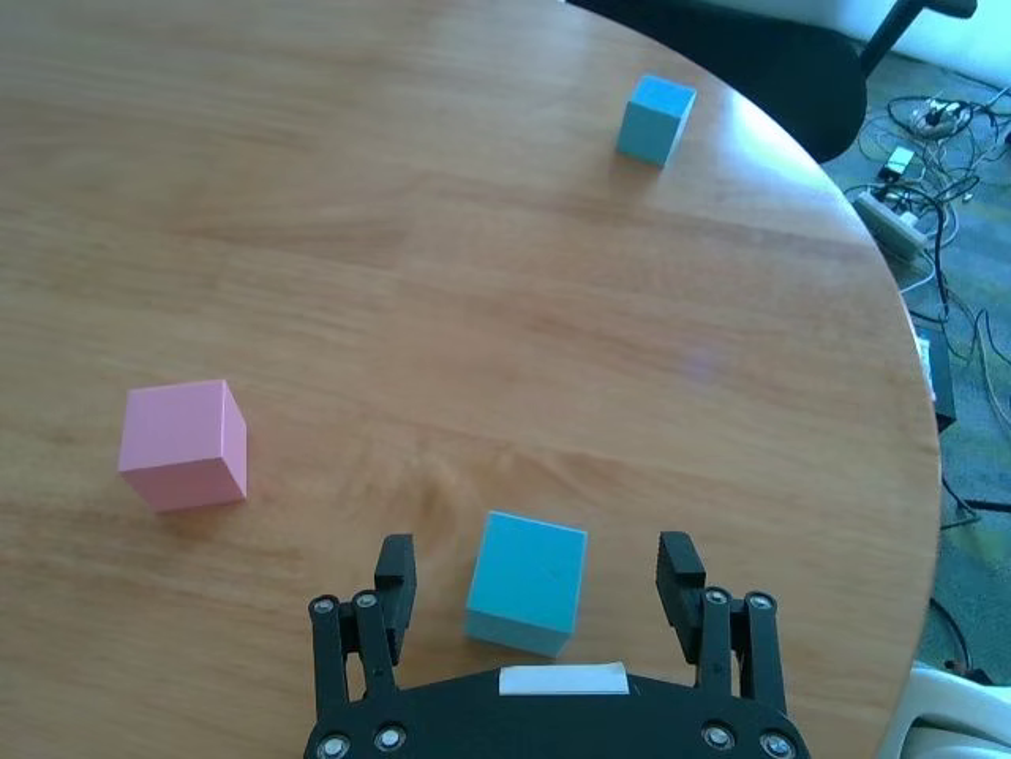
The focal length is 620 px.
1. Locate a pink block and estimate the distance from the camera (inches).
(185, 446), 7.4 in
2. teleop here, will the light blue block at (528, 582) fit between the pads at 2 in open? Answer yes or no.
yes
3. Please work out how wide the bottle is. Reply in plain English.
I'd need a view that shows the bottle, and this one doesn't.
